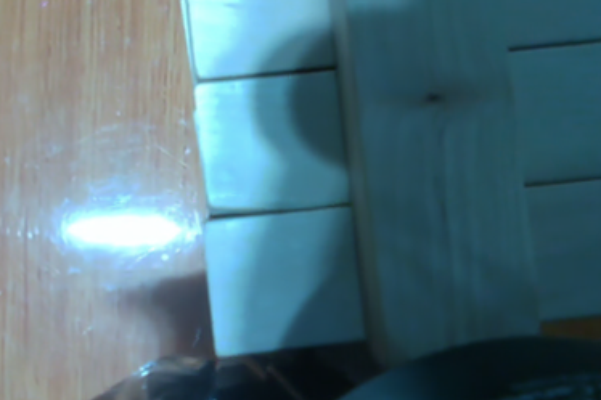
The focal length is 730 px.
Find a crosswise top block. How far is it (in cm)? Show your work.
Location: (439, 204)
Edge pixels: (345, 134), (515, 115)
Size in pixels = √((515 - 345)² + (134 - 115)²) = 171 px
Physical size ≈ 2.7 cm
Depth = focal length × physical size / size in pixels = 730 × 2.7 / 171 = 11.5 cm
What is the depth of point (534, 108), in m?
0.129
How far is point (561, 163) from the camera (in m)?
0.129
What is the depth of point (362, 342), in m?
0.137
